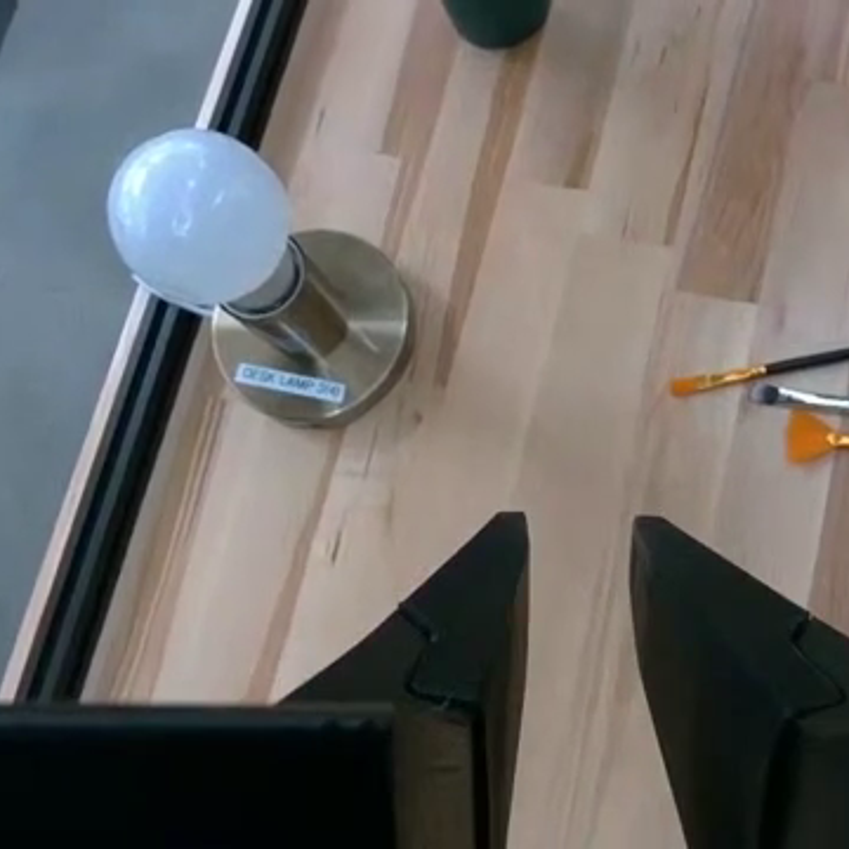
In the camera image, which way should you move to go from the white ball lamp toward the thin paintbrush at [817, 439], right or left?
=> right
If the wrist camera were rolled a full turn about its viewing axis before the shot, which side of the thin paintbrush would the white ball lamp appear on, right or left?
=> left
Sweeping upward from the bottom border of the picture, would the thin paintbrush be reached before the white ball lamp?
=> yes
